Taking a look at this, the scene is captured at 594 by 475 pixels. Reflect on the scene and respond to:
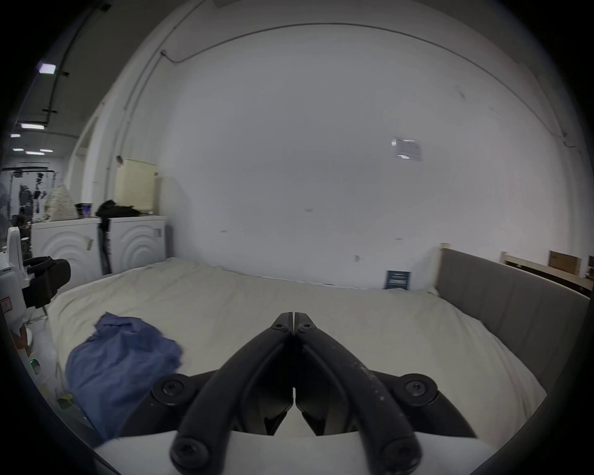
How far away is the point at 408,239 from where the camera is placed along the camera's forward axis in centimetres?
101.9

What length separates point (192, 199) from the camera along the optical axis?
131.5 cm

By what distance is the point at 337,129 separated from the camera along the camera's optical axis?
1.039 meters

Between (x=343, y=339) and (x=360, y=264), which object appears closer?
(x=343, y=339)

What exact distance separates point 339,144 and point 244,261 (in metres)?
1.063

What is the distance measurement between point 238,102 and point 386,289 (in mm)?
1853

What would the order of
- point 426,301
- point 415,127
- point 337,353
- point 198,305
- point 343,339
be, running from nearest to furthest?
point 337,353, point 343,339, point 198,305, point 426,301, point 415,127

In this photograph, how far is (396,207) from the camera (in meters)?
1.021

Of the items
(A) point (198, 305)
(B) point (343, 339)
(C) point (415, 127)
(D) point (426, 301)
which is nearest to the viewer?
(B) point (343, 339)

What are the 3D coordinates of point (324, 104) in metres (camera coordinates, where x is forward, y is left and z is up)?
(1.029, -0.194, 0.964)

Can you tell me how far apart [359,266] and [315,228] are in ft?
1.253

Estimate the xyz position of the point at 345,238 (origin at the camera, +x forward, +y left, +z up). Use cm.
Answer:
(110.3, -30.8, -0.2)

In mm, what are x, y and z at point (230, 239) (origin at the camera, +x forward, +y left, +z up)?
(1264, 504, -9)

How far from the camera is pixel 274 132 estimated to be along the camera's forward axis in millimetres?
1117

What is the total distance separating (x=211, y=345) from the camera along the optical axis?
419 mm

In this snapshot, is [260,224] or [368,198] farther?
[260,224]

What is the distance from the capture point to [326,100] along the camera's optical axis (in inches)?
40.19

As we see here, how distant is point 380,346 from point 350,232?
74.4 centimetres

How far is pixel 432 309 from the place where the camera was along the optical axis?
2.181 feet

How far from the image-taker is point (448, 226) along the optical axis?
3.091 feet

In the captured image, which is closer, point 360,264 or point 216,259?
point 360,264

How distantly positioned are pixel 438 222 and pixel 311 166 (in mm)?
972

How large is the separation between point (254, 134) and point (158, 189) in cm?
117.1
